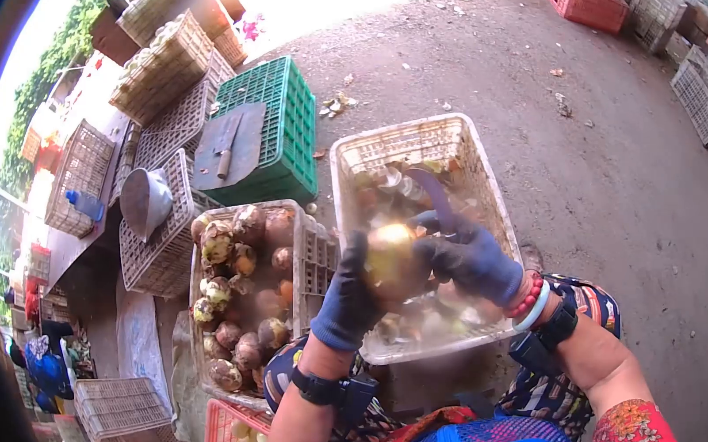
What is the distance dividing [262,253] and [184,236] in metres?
0.353

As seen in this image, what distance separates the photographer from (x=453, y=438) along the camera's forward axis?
0.755 feet

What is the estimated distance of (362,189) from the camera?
0.772 metres

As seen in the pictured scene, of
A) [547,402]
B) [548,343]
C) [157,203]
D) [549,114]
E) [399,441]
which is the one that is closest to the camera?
[548,343]

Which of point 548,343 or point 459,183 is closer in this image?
point 548,343

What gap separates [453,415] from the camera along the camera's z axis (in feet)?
1.123

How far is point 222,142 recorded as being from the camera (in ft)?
2.590

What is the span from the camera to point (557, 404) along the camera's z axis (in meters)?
0.245

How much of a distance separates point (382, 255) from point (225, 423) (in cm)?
78.4

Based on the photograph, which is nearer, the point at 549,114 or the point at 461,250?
the point at 461,250

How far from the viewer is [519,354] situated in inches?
9.09

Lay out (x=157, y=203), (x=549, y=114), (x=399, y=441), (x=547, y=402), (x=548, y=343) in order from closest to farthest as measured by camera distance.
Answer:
(x=548, y=343)
(x=547, y=402)
(x=399, y=441)
(x=157, y=203)
(x=549, y=114)

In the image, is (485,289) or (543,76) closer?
(485,289)

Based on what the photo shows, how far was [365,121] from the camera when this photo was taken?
1.018m

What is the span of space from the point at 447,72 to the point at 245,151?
0.882 meters

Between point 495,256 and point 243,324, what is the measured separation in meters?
0.630

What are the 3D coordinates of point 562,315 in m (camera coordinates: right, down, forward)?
(0.230, 0.108, 0.225)

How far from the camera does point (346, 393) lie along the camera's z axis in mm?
281

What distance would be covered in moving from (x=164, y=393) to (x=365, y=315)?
1.351m

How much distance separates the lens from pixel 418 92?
1005 millimetres

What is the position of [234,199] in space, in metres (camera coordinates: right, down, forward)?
(-0.446, -0.080, 0.945)

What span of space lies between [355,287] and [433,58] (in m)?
1.172

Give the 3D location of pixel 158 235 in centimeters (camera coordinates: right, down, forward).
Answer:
(-66.9, 4.6, 75.0)
